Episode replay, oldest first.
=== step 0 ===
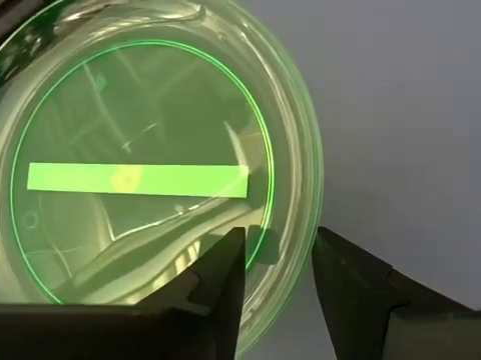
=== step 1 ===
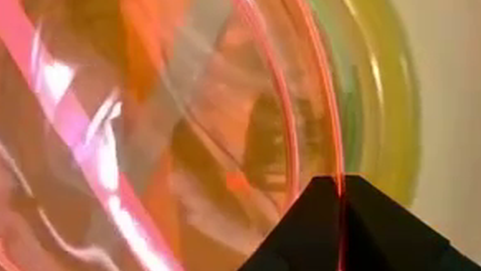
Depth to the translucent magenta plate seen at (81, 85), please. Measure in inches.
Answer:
Around 6.1 inches.
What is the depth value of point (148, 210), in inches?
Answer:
The depth is 6.0 inches.
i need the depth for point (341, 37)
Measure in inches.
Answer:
I'd say 5.7 inches.
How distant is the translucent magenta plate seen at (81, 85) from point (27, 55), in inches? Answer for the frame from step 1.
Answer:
The distance is about 0.7 inches.
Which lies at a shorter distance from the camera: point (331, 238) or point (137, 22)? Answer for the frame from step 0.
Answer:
Point (331, 238), it seems.
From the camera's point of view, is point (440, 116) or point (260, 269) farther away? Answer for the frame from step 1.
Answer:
Farther: point (440, 116)
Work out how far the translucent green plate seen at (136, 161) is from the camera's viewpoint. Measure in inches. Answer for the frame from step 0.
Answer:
About 5.3 inches.
